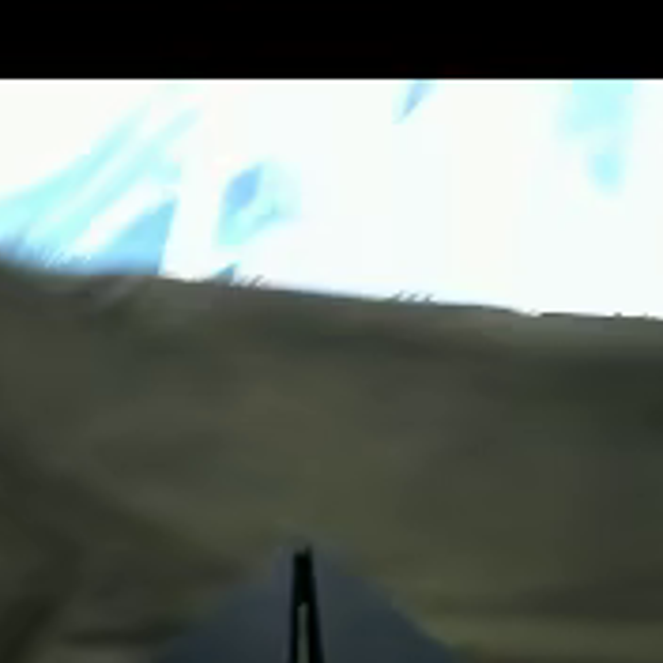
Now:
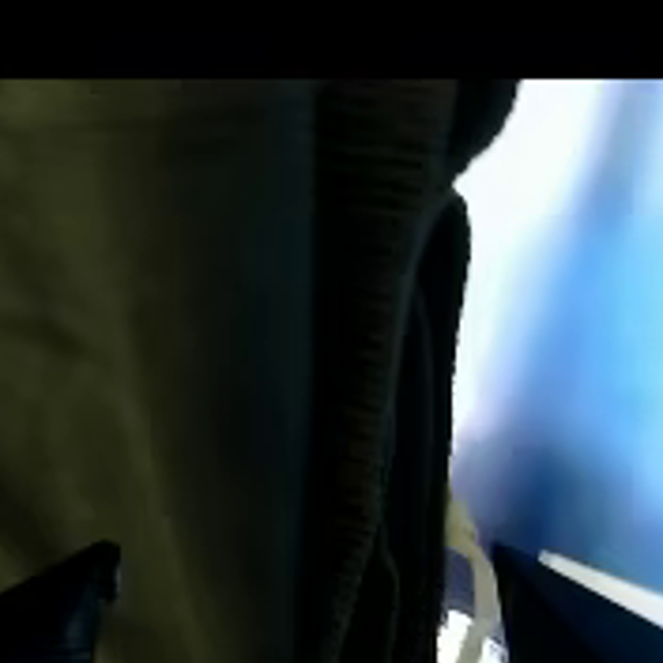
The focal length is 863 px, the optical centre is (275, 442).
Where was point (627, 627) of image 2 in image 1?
on the gripper
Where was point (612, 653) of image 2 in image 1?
on the gripper
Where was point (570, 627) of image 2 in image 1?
on the gripper
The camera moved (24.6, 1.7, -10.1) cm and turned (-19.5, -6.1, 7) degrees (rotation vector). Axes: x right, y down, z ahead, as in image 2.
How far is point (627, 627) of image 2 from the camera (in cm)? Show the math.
In image 1: it moves with the camera, so can't triangulate
Depth ~ 12.6 cm
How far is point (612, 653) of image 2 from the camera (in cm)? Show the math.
In image 1: it moves with the camera, so can't triangulate
Depth ~ 11.9 cm
